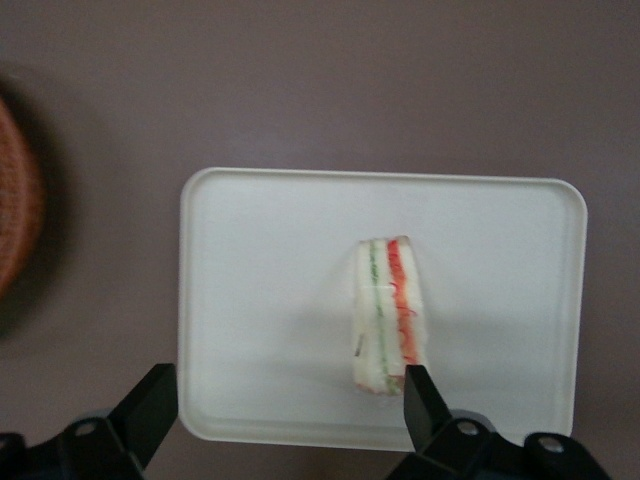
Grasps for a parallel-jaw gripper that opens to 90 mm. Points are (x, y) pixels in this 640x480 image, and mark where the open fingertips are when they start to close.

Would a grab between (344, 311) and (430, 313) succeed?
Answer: Yes

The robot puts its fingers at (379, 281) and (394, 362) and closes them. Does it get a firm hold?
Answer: No

